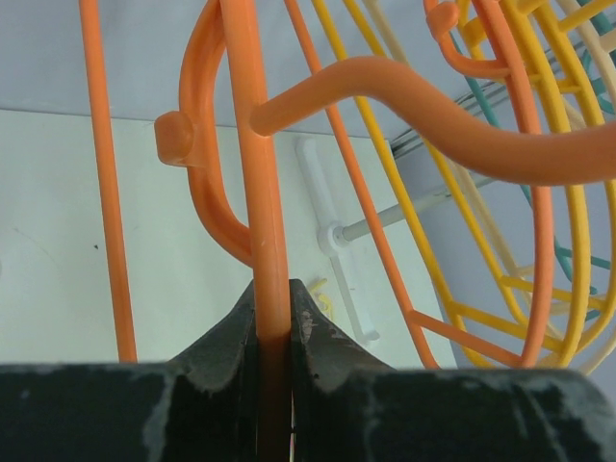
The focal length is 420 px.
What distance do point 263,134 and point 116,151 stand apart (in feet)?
1.660

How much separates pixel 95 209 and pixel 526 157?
1.706 feet

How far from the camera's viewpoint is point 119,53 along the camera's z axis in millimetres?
437

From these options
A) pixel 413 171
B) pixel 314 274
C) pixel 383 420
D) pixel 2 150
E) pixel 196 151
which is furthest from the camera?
pixel 413 171

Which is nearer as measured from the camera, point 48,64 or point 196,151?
point 196,151

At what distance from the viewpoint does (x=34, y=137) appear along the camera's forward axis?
0.471 metres

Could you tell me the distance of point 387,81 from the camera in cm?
7.3

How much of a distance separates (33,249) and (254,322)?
1.468 ft

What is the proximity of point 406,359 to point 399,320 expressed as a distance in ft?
0.225

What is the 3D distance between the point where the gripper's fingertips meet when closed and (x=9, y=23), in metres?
0.395

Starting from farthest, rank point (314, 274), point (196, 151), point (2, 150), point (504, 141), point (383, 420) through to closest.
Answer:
point (314, 274) → point (2, 150) → point (196, 151) → point (504, 141) → point (383, 420)

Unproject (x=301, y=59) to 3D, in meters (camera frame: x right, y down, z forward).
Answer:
(-0.009, -0.227, 0.551)

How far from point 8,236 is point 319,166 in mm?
479

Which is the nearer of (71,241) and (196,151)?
(196,151)

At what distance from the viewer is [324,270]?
27.44 inches

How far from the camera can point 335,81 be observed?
0.077 m

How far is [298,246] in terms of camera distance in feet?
2.221

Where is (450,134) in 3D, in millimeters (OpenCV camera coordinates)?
(23, -16, 68)

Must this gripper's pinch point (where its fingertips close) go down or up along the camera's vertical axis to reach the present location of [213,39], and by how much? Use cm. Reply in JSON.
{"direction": "up", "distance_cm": 6.9}

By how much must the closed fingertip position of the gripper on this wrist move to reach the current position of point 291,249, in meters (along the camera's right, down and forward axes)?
(-0.017, 0.011, 0.516)

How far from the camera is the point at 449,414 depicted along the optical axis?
0.107 ft

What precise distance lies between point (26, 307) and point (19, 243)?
0.071 m

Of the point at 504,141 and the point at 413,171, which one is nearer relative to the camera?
the point at 504,141

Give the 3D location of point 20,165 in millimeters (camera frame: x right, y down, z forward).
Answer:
(-329, -76, 454)

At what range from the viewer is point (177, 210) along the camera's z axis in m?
0.560

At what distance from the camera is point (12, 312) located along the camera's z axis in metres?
0.411

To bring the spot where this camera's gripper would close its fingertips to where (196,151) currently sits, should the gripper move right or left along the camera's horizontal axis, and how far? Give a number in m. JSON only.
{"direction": "left", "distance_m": 0.018}
